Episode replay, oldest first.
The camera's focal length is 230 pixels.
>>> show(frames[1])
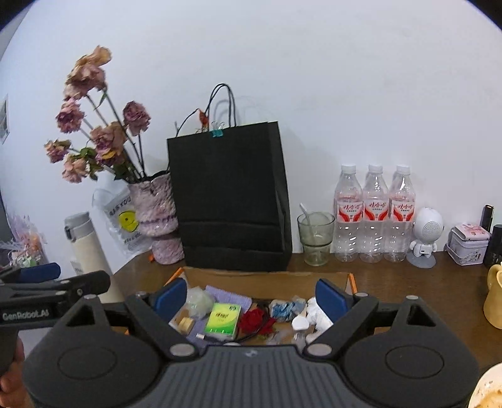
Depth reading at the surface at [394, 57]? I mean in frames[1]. 13.1 inches
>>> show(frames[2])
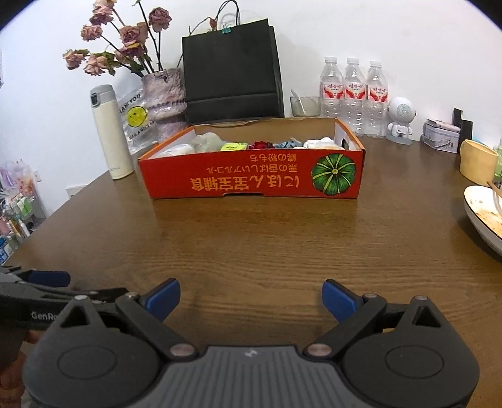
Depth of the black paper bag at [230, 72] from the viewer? 19.5 inches
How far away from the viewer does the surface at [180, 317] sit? 7.0 inches
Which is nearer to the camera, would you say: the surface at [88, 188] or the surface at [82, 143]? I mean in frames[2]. the surface at [88, 188]
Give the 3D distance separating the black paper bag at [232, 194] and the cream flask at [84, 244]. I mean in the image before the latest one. 12.6 inches
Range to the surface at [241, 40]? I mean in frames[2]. 17.3 inches
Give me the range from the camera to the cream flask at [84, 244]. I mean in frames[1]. 14.6 inches
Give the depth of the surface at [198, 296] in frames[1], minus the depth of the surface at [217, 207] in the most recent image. 2.9 inches
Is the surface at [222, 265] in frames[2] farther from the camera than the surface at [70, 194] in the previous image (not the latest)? no
